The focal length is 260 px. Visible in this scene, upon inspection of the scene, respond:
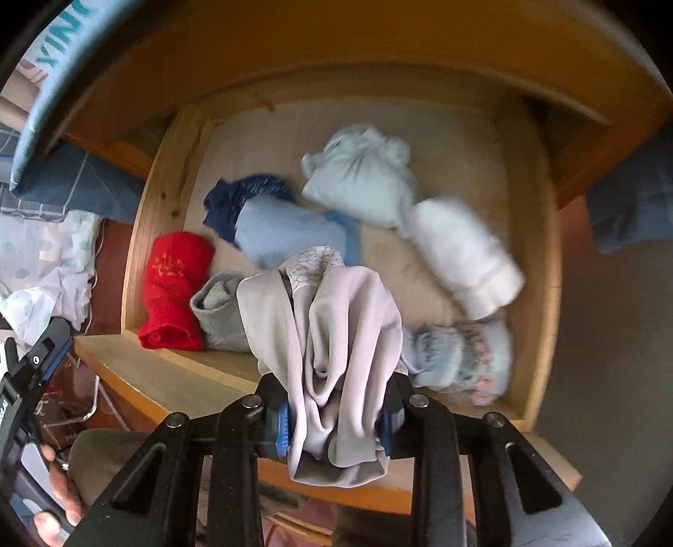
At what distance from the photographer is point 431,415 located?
69mm

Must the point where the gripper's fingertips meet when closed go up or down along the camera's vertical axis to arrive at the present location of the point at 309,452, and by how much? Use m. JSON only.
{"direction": "down", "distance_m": 0.025}

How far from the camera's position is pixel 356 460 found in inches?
2.97

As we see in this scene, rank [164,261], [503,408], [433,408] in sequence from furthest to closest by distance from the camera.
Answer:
[164,261] → [503,408] → [433,408]

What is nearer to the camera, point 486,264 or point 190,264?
point 486,264

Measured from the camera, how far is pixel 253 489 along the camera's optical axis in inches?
1.70

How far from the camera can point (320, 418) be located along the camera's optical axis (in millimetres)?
81

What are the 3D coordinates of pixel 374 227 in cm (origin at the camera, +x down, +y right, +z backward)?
(-4.9, 3.4, -21.6)

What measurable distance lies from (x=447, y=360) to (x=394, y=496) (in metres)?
0.101

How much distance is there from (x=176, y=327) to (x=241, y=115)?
0.858ft

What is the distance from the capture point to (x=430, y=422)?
0.214ft

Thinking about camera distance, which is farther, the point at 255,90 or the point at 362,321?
the point at 255,90

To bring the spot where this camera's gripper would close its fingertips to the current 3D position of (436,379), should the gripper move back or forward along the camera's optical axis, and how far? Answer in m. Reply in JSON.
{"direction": "forward", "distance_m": 0.024}

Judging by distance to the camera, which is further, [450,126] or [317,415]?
[450,126]

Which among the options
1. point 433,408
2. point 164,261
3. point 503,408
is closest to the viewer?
point 433,408

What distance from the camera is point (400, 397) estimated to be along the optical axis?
80mm

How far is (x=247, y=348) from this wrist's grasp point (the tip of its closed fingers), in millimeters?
97

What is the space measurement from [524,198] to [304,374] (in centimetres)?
19.9

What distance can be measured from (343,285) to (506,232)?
183mm

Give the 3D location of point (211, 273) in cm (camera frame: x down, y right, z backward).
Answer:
(-1.2, -12.9, -24.9)

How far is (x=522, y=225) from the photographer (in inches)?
6.28

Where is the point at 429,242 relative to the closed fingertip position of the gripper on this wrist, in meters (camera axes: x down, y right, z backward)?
(-0.064, 0.060, -0.028)

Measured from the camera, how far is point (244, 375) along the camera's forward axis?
0.543 feet

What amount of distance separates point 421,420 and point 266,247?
5.67 inches

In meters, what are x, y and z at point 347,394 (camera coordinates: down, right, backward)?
(0.035, 0.004, -0.078)

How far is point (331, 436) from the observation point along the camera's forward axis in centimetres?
8.0

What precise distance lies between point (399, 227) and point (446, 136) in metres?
0.123
